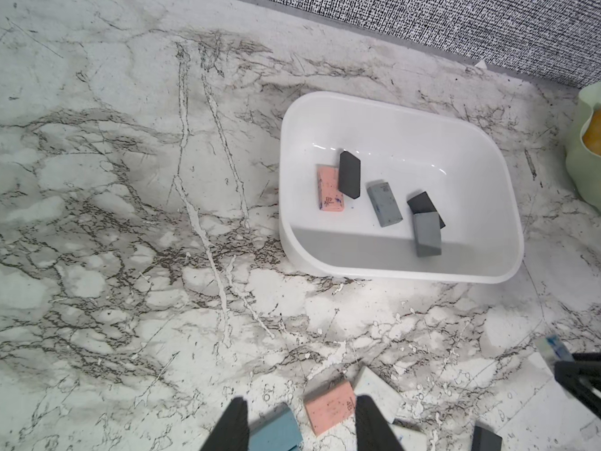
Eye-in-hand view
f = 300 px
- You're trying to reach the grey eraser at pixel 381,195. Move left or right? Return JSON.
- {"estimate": "right"}
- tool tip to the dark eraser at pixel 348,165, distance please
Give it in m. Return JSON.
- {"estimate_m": 0.261}
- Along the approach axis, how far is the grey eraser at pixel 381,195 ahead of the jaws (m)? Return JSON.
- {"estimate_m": 0.247}
